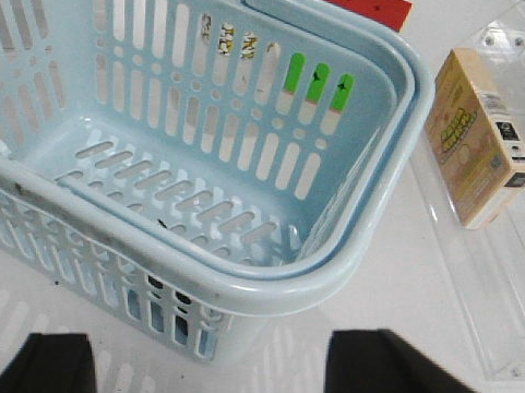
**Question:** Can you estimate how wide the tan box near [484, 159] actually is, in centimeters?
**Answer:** I'd estimate 8.2 cm.

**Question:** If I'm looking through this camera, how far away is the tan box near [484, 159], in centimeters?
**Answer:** That's 46.5 cm.

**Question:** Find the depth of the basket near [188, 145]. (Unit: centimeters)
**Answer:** I'd estimate 49.5 cm.

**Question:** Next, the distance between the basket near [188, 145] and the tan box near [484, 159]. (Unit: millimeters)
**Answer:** Estimated: 257 mm.

